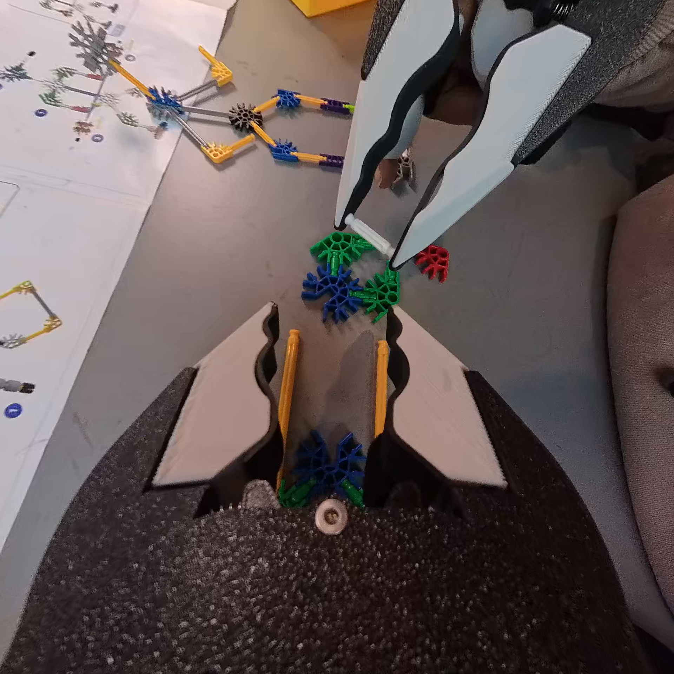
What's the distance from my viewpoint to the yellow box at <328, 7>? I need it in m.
Maybe 0.248 meters.
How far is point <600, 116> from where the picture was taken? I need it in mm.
About 267 millimeters from the camera.
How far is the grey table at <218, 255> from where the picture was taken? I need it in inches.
Depth: 6.9 inches.
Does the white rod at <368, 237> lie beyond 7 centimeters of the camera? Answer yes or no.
yes
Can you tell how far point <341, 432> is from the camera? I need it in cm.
Roughly 15.7 centimeters.
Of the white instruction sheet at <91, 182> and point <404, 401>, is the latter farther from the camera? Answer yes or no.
no
